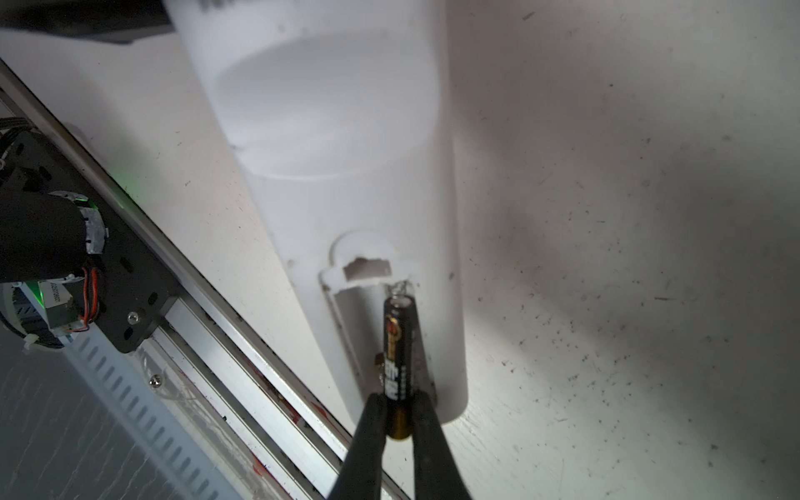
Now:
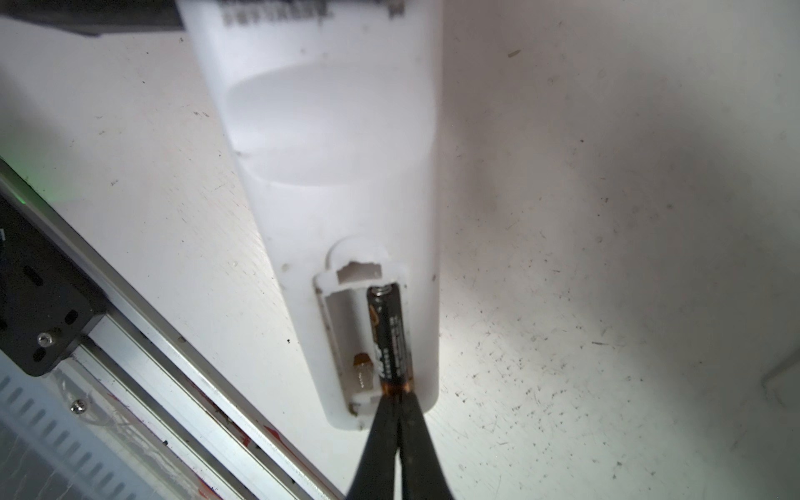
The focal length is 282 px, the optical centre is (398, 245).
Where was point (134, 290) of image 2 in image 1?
[201, 275]
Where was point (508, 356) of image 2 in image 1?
[557, 319]
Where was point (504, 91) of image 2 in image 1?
[522, 52]
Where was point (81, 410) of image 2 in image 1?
[157, 385]
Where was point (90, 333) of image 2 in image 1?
[166, 314]
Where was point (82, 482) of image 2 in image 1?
[156, 455]
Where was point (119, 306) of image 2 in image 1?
[190, 291]
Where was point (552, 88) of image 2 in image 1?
[572, 41]
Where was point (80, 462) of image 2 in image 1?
[155, 436]
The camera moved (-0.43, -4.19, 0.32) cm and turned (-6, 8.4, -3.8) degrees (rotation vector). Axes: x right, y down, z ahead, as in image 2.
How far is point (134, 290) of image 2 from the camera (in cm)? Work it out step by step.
Same point in image 1: (201, 275)
Lens distortion: small
Corrected for the turn = (201, 275) rotated by (6, -8.4, 3.8) degrees = (132, 231)
Shift in y = 231 - 290 = -59 px
Pixels from centre = 231 - 245 = -14 px
Depth = (focal length * move down - pixels from centre * move ahead) / shift = (282 * (-4.19) - (-14) * 0.32) / (-59) = (-1181.58 - (-4.48)) / (-59) = -1177.1 / (-59) = 20.0 cm
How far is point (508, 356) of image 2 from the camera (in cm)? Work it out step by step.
Same point in image 1: (557, 319)
Lens distortion: small
Corrected for the turn = (557, 319) rotated by (6, -8.4, 3.8) degrees = (500, 293)
Shift in y = 293 - 356 = -63 px
Pixels from centre = 293 - 245 = 48 px
Depth = (focal length * move down - pixels from centre * move ahead) / shift = (282 * (-4.19) - 48 * 0.32) / (-63) = (-1181.58 - 15.36) / (-63) = -1196.94 / (-63) = 19.0 cm
